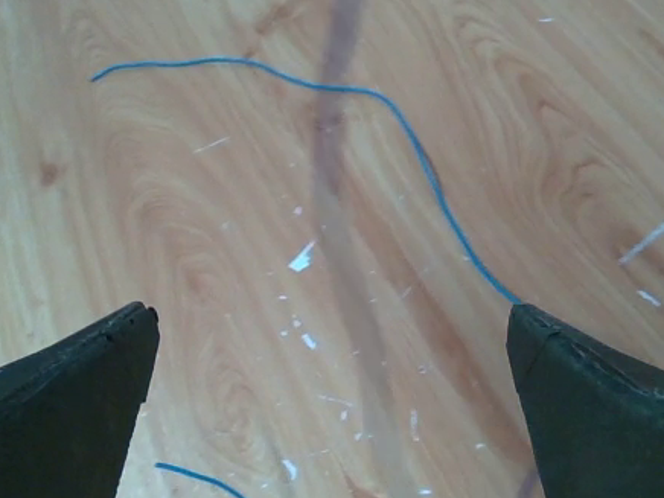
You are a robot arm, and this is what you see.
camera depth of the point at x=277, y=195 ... 31.7 cm
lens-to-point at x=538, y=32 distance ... 32.4 cm
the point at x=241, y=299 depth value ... 29.8 cm
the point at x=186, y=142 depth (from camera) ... 34.5 cm
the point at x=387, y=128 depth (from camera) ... 32.0 cm
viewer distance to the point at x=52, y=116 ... 37.6 cm
